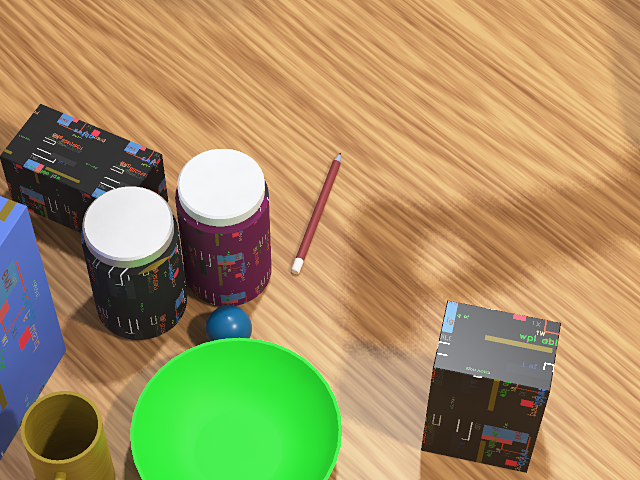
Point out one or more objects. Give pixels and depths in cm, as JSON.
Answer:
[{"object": "pen", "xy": [316, 215], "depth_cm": 144.7}, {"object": "box", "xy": [74, 166], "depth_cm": 139.2}]

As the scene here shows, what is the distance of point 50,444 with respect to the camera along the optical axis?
1284mm

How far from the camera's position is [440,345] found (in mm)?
1202

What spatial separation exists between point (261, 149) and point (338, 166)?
82 millimetres

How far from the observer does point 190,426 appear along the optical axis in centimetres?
132.3

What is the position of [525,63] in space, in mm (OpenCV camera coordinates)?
(217, -186, 1568)

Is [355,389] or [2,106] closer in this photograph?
[355,389]

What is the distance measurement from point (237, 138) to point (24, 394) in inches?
14.13

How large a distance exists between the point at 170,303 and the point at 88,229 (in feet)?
0.369

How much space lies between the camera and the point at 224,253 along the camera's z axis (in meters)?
1.316

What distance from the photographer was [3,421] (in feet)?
4.215

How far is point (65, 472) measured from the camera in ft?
3.958

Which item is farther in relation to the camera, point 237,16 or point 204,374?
point 237,16

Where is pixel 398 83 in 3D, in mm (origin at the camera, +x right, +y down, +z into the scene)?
(82, -164, 1552)

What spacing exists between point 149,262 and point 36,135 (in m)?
0.217

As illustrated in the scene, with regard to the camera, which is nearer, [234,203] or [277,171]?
[234,203]

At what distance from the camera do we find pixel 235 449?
4.304 feet

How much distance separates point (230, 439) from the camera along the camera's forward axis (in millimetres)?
1317
